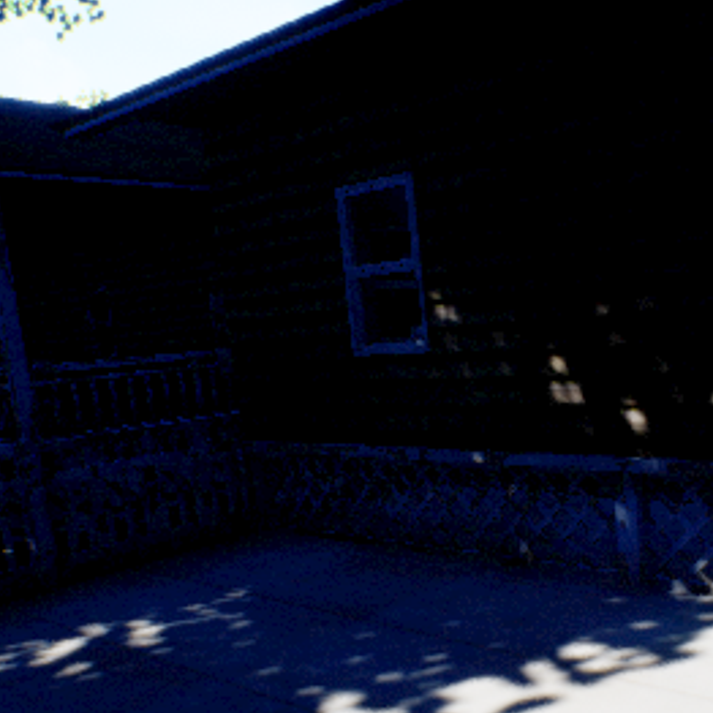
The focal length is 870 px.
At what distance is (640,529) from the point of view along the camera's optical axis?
6.50m

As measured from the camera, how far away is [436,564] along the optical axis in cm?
795

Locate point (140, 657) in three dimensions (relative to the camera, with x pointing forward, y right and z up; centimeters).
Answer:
(655, -151, -222)

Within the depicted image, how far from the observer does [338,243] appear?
28.9 feet

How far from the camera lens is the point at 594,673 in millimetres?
5021

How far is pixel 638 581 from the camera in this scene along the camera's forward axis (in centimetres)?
649

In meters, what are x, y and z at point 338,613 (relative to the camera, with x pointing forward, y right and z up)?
(6.91, -0.11, -2.08)

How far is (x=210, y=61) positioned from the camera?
7764 mm

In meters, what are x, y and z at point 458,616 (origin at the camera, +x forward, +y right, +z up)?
(6.43, 0.79, -2.00)

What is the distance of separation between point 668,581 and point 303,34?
16.4 ft

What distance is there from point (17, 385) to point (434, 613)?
7.59 metres

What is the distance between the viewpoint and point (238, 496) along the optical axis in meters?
10.2

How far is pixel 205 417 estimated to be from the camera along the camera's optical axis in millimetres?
13885

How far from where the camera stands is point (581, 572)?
699 centimetres

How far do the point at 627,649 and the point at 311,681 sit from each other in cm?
207
